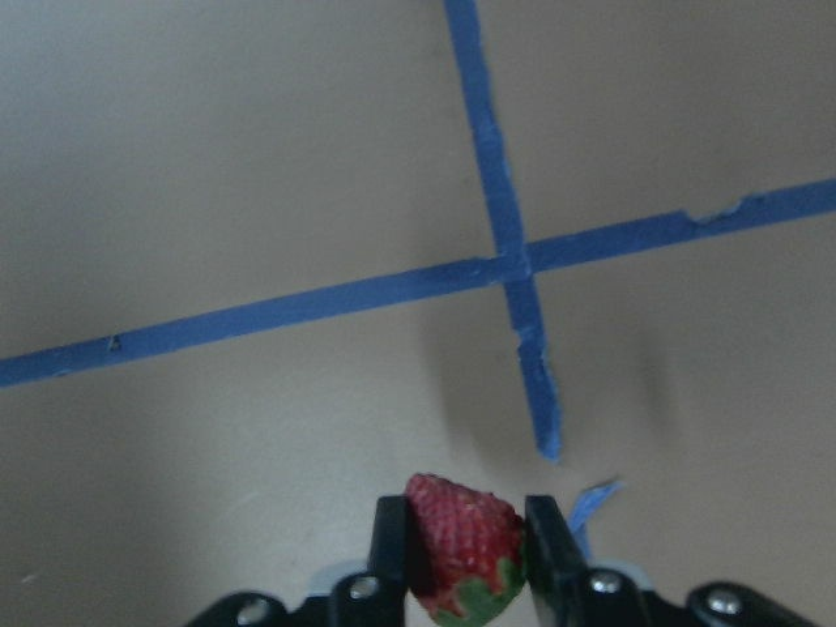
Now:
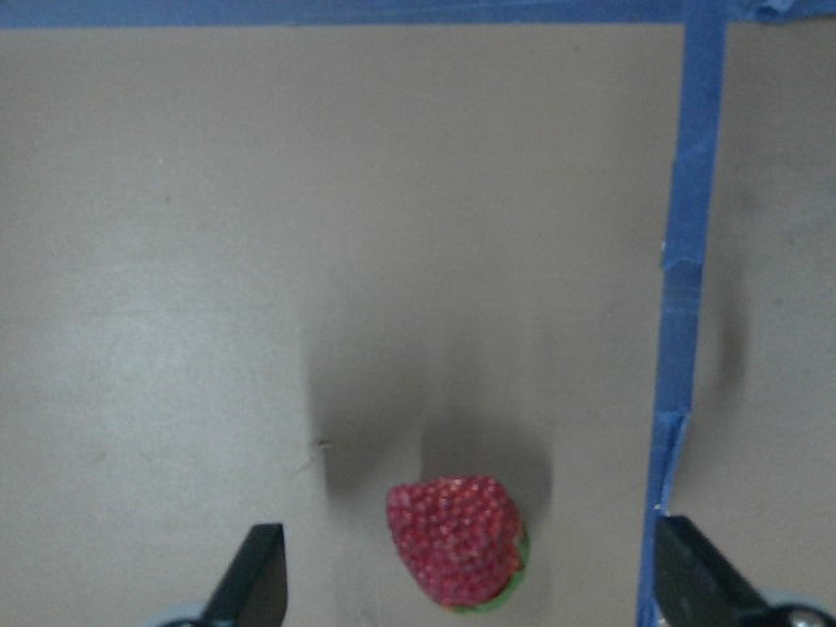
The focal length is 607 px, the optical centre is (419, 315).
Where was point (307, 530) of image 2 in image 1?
out of view
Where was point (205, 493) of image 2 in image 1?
out of view
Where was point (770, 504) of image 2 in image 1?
out of view
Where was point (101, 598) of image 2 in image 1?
out of view
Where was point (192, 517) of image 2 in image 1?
out of view
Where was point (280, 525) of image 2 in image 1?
on the gripper
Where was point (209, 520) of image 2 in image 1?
out of view
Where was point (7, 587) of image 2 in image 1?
out of view
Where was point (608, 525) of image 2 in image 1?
out of view
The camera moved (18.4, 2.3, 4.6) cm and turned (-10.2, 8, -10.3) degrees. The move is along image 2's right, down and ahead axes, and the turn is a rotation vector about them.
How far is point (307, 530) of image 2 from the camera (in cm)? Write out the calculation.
Match in image 1: out of view, so can't triangulate
Estimated depth ≈ 16.8 cm
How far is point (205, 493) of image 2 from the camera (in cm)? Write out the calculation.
Match in image 1: out of view, so can't triangulate
Estimated depth ≈ 16.5 cm
